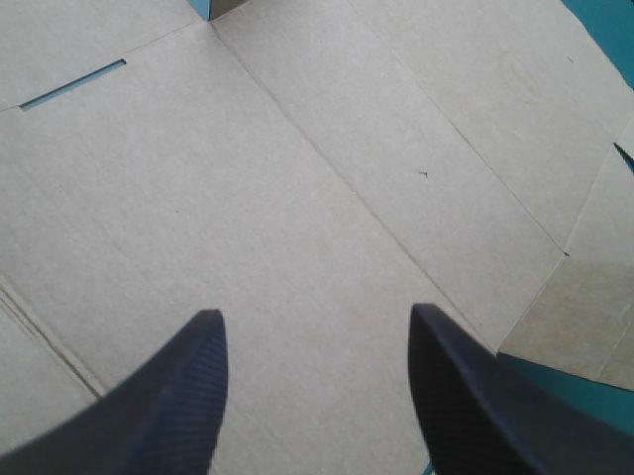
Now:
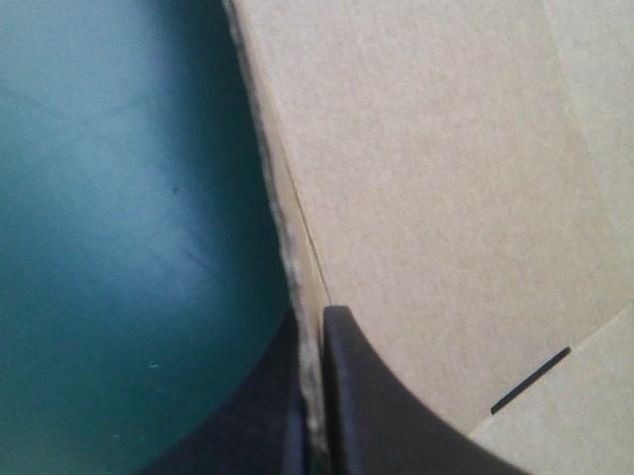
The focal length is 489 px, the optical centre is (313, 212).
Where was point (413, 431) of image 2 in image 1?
on the gripper
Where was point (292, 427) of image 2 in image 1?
on the gripper
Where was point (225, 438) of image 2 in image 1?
on the gripper
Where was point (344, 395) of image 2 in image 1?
on the gripper
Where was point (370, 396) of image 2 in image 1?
on the gripper
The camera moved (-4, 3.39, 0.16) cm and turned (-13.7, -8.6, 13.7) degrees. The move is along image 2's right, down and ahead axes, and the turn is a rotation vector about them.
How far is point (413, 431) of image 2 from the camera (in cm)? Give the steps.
Same point in image 1: it moves with the camera, so can't triangulate
Estimated depth ≈ 6.7 cm
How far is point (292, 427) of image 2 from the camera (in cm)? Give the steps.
Same point in image 1: it moves with the camera, so can't triangulate
Estimated depth ≈ 7.0 cm
